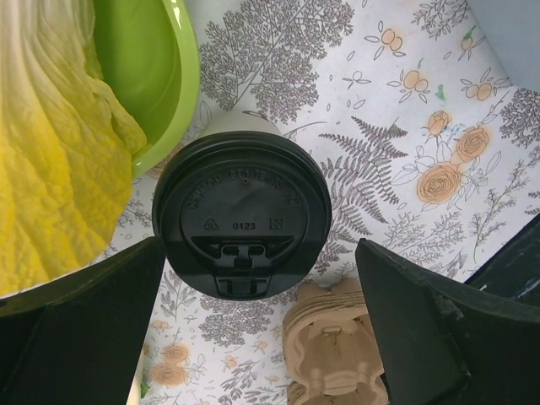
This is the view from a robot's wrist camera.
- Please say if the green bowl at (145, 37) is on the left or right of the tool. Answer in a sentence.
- From the hand's current position, the green bowl at (145, 37) is to the left.
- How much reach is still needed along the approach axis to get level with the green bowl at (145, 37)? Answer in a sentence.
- Measured along the approach axis, the fingertips are short of the green bowl at (145, 37) by 13.8 centimeters.
